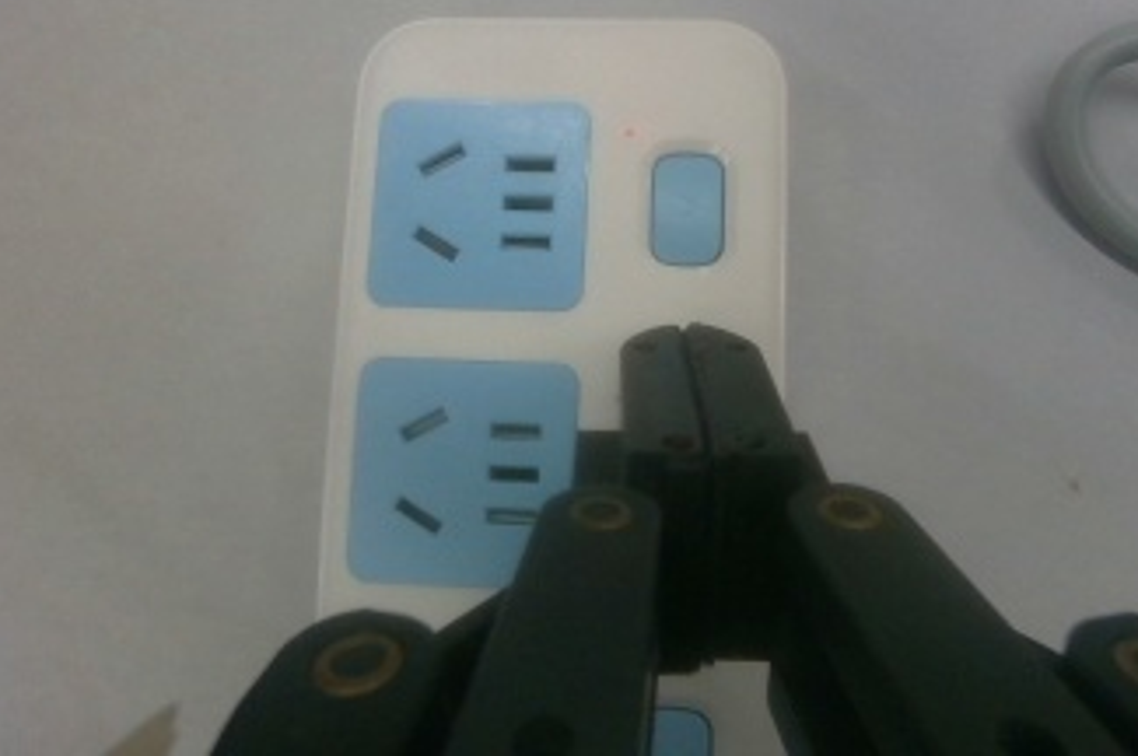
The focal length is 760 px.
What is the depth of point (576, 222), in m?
0.120
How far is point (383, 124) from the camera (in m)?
0.123
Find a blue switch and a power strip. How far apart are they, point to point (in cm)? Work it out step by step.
Blue switch: at (684, 169), depth ~ 12.1 cm
Power strip: at (569, 201), depth ~ 12.0 cm
Difference across the image ~ 1.9 cm
Depth difference = 12.1 - 12.0 = 0.1 cm
Straight-line distance = sqrt(difference across the image**2 + depth difference**2) = sqrt(1.9**2 + 0.1**2) = 1.9 cm
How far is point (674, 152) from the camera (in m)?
0.121
